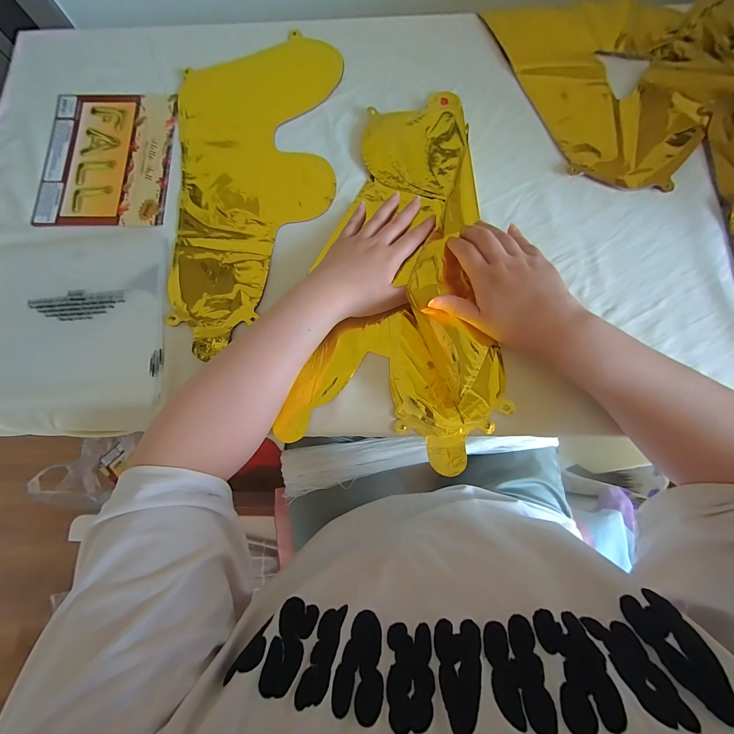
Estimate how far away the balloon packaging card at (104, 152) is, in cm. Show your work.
Edges: (44, 161), (170, 161)
True span ~ 16.2 cm
Span in the image = 170 - 44 = 126 px
Focal length ~ 310 px
Distance = focal length * true span / span in the image = 310 * 16.2 / 126 = 39.9 cm
